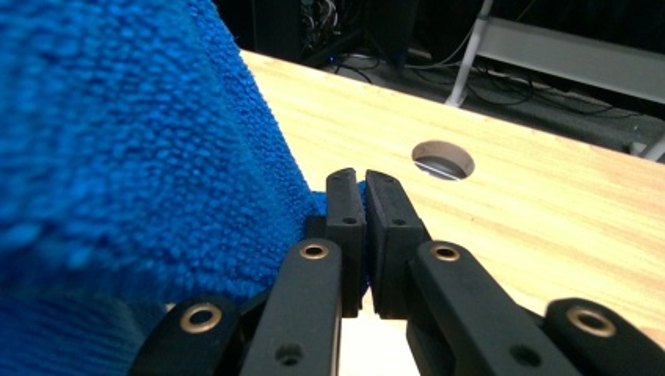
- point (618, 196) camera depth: 10.0 inches.
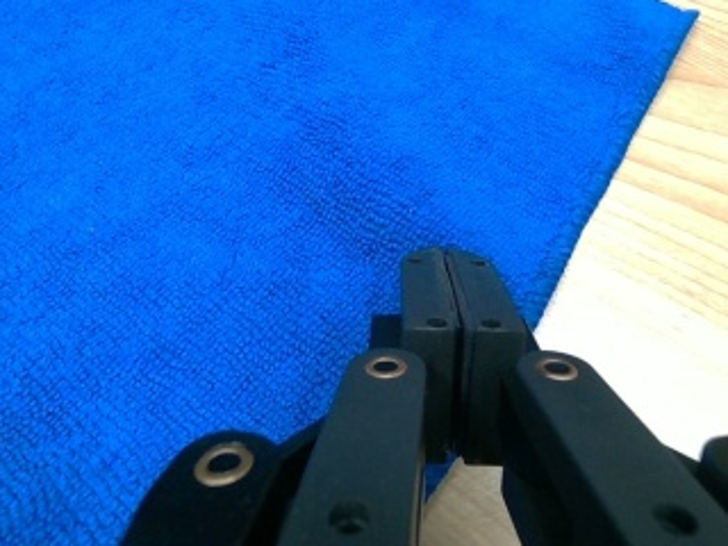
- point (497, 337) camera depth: 2.9 inches.
